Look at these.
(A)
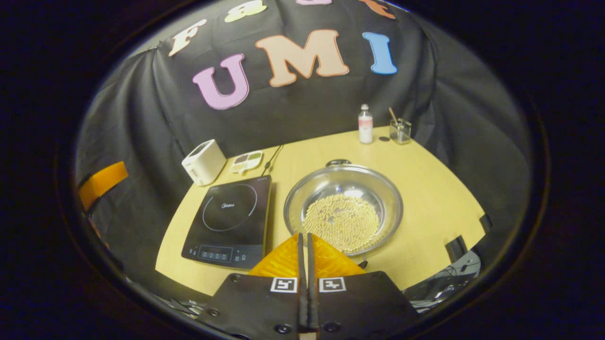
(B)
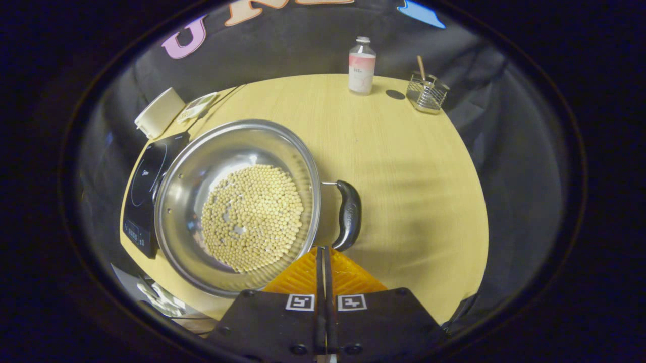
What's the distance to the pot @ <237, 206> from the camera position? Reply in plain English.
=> Its depth is about 0.234 m.
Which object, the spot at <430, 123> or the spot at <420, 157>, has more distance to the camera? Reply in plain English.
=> The spot at <430, 123>, by depth.
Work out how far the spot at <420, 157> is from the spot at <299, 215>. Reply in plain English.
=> About 0.241 m, straight-line.
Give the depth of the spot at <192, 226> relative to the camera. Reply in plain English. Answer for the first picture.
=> 0.345 m.
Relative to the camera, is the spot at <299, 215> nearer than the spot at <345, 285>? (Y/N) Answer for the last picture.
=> N.
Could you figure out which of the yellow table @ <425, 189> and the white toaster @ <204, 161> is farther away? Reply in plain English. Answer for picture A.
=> The white toaster, by depth.
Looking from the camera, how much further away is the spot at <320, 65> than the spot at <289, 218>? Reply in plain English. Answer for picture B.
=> Roughly 0.175 m farther from the camera.
